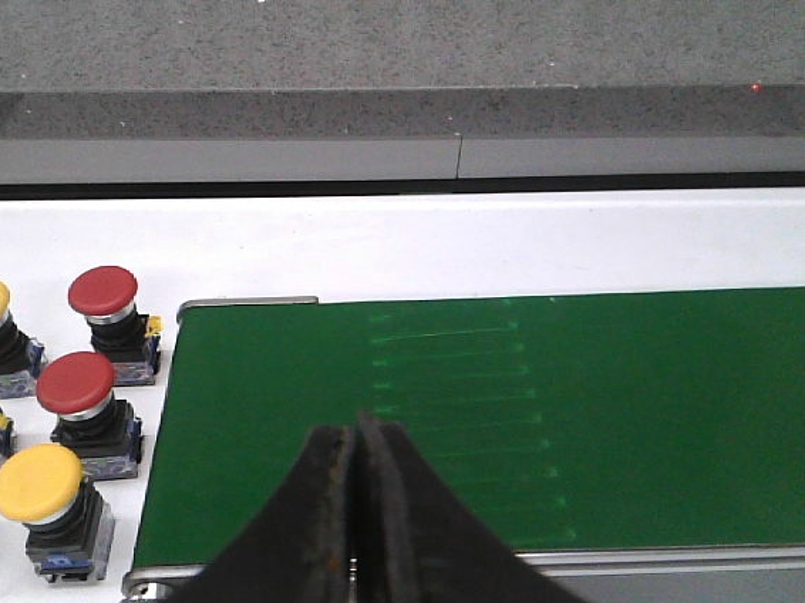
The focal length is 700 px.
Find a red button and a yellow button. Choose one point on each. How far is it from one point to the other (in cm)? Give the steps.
Red button: pixel (101, 290), depth: about 39.3 cm
Yellow button: pixel (34, 484), depth: about 31.1 cm
Gap in the image plane: about 8.8 cm
Depth gap = 39.3 - 31.1 = 8.2 cm
Total distance = sqrt(gap in the image plane^2 + depth gap^2) = sqrt(8.8^2 + 8.2^2) = 12.0 cm
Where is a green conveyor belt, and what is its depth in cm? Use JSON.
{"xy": [603, 420], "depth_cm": 33.5}
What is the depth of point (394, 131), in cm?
52.8
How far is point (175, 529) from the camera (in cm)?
30.1
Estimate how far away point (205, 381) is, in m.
0.357
